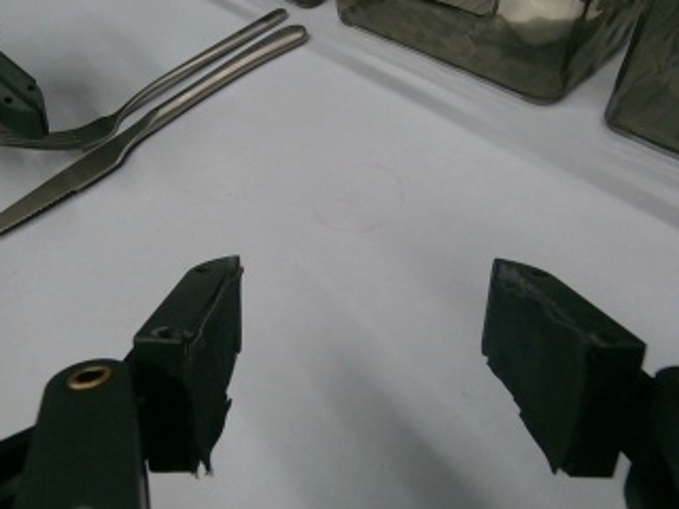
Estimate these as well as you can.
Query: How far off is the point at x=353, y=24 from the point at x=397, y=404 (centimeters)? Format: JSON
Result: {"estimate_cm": 22.8}
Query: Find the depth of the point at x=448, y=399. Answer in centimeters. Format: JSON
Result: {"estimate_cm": 14.5}
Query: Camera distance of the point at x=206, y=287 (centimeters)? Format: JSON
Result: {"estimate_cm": 8.4}
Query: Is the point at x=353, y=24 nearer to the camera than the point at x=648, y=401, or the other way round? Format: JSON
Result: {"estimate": "point at x=648, y=401"}
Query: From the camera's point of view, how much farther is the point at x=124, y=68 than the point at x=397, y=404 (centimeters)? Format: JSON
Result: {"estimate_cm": 15.2}
